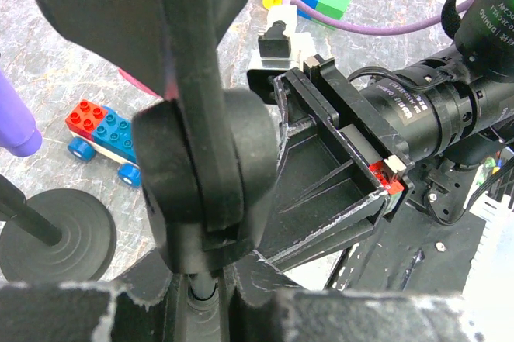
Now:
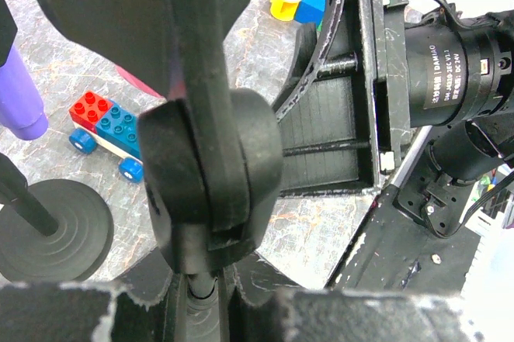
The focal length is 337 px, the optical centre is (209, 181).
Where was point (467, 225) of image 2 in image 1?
[471, 210]
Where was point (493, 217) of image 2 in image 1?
[499, 200]
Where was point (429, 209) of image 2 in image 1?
[432, 196]
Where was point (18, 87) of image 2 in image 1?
[7, 108]
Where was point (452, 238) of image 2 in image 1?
[456, 224]
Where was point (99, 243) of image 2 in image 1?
[103, 250]
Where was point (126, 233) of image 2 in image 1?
[128, 237]
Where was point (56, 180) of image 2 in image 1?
[57, 189]
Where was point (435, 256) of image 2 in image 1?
[439, 244]
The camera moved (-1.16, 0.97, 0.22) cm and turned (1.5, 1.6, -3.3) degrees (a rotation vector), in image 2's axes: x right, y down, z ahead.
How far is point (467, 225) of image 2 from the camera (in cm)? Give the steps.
In image 1: (471, 210)
Lens distortion: small
With the camera's turn undone = (471, 210) rotated by (-1.5, -1.6, 3.3) degrees = (455, 233)
Parallax in x = 455 - 467 = -12 px
Pixels from centre = 455 - 209 = 246 px
Depth = (focal length · move right - pixels from centre · move ahead) / parallax = (337 · (-1.16) - 246 · 0.22) / (-12) = (-390.92 - 54.12) / (-12) = -445.04 / (-12) = 37.1 cm
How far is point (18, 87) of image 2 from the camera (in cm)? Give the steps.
In image 1: (7, 108)
Lens distortion: small
With the camera's turn undone = (7, 108) rotated by (-1.5, -1.6, 3.3) degrees = (0, 104)
Parallax in x = 0 - 18 = -18 px
Pixels from centre = 0 - 209 = -209 px
Depth = (focal length · move right - pixels from centre · move ahead) / parallax = (337 · (-1.16) - (-209) · 0.22) / (-18) = (-390.92 - (-45.98)) / (-18) = -344.94 / (-18) = 19.2 cm
